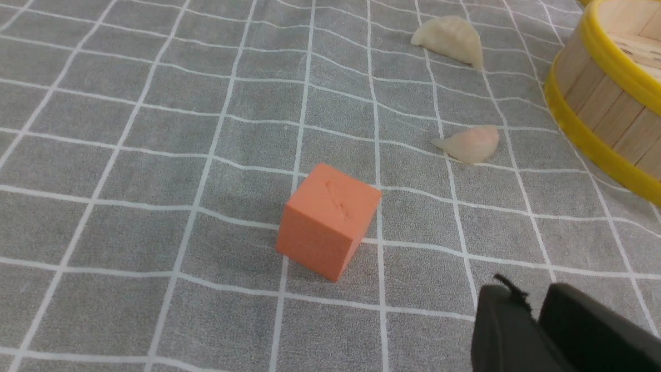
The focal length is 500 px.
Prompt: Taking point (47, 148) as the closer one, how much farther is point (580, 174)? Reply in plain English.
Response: By about 7.1 cm.

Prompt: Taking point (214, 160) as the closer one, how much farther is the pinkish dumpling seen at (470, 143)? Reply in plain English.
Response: By about 5.5 cm.

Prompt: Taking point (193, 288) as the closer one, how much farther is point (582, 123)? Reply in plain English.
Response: By about 13.2 cm.

